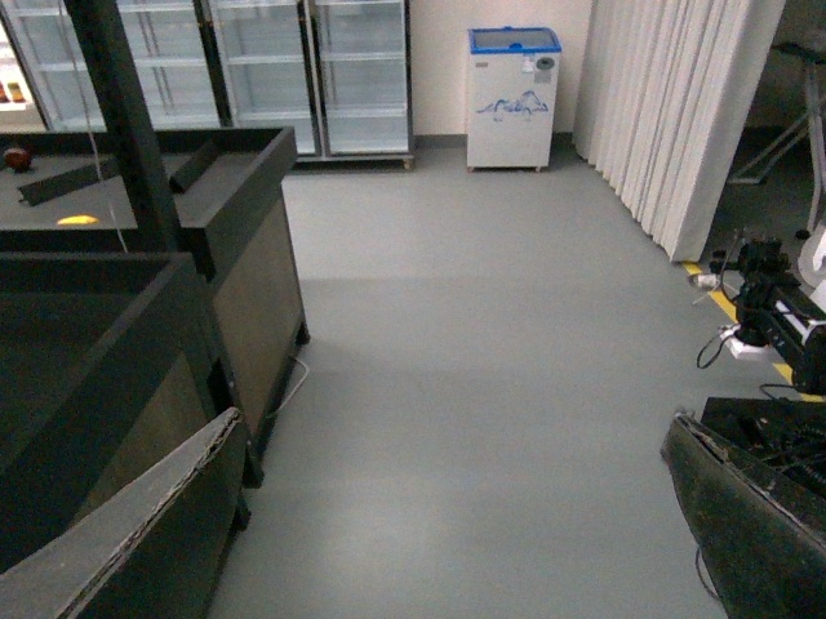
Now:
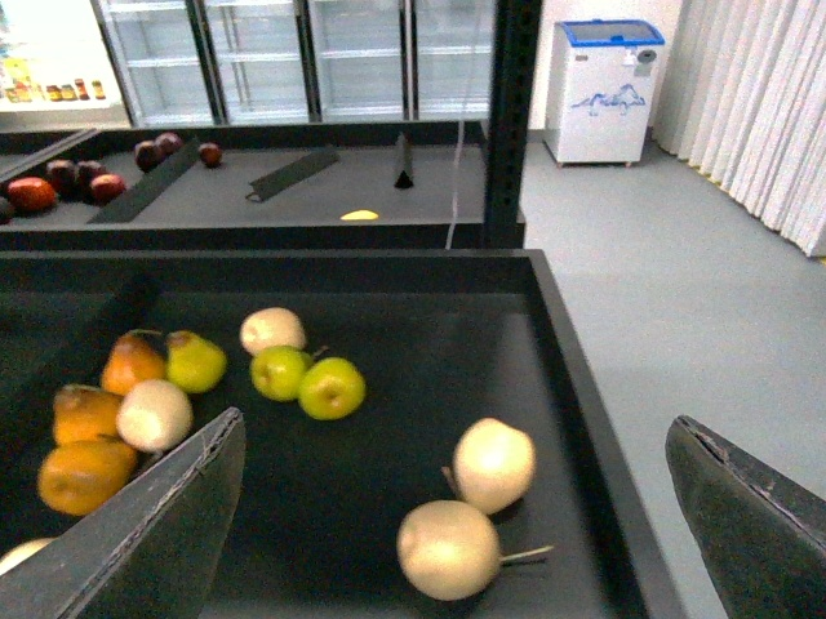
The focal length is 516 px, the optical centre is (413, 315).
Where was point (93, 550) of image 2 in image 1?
on the gripper
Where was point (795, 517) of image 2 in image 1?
on the gripper
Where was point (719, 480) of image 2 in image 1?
on the gripper
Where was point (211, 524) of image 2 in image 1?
on the gripper
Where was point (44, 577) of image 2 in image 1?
on the gripper
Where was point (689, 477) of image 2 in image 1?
on the gripper
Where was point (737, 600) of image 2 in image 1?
on the gripper
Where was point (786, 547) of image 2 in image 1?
on the gripper
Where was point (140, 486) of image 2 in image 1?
on the gripper
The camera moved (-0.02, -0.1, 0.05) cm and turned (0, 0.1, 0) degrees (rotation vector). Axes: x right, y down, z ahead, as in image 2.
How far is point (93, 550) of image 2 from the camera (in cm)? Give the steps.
Match in image 1: it moves with the camera, so can't triangulate
Depth by eye ≈ 6.4 cm
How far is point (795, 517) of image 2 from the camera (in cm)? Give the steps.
Match in image 1: it moves with the camera, so can't triangulate
Depth by eye ≈ 7.1 cm
